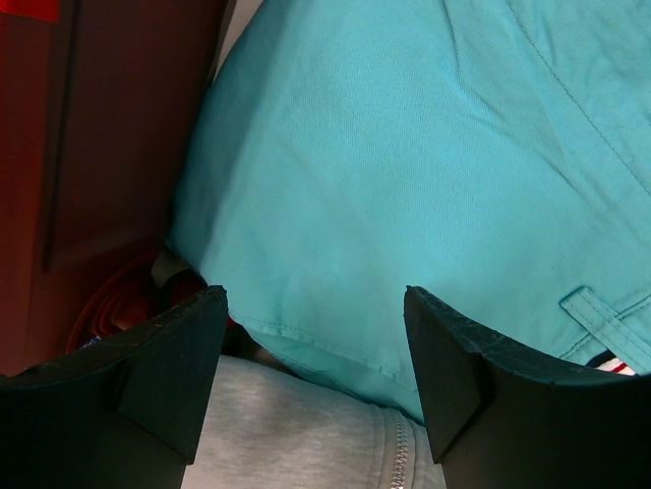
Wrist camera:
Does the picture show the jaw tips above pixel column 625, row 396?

yes

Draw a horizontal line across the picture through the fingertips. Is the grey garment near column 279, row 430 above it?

no

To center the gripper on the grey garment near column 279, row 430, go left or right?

left

